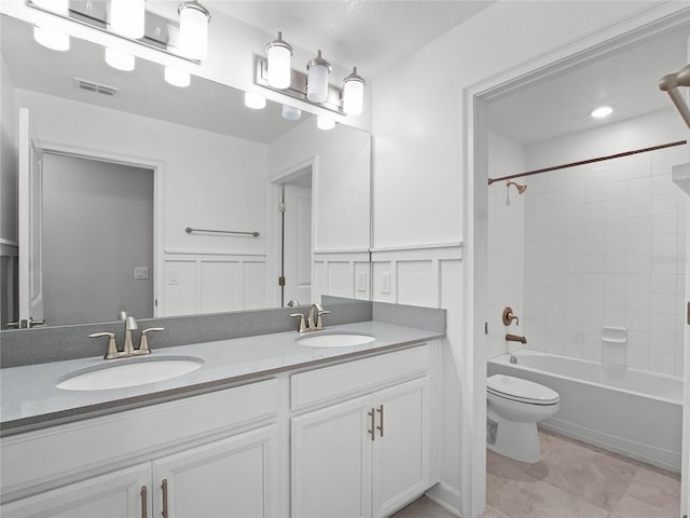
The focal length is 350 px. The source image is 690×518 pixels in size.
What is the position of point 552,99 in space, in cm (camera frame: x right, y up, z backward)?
(143, 110, -238)

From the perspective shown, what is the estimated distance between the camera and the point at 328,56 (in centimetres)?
195

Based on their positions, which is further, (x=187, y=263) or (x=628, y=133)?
(x=628, y=133)

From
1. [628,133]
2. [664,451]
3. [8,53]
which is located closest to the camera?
[8,53]

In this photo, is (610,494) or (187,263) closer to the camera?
(187,263)

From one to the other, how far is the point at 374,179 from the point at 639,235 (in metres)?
2.16

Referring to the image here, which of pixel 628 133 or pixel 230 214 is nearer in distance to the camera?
pixel 230 214

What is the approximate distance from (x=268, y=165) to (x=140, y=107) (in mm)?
596

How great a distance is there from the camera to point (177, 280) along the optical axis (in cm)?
151

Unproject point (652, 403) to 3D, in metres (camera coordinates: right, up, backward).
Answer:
(1.88, -0.88, -2.12)

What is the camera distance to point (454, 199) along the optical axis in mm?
1719

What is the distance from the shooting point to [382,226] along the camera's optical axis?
2.09 m

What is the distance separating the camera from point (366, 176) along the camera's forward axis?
215 centimetres

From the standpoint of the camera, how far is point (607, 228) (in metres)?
2.82

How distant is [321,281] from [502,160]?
212 cm

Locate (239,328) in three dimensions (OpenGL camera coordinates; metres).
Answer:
(-0.50, -0.33, -1.65)

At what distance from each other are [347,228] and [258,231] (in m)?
0.59

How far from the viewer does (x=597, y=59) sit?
1341 millimetres

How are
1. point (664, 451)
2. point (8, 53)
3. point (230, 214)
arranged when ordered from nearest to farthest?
point (8, 53)
point (230, 214)
point (664, 451)

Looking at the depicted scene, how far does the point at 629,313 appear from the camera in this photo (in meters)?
2.69

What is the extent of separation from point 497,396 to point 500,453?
378 mm

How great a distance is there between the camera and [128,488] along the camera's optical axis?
0.92 meters

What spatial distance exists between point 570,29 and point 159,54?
1642mm
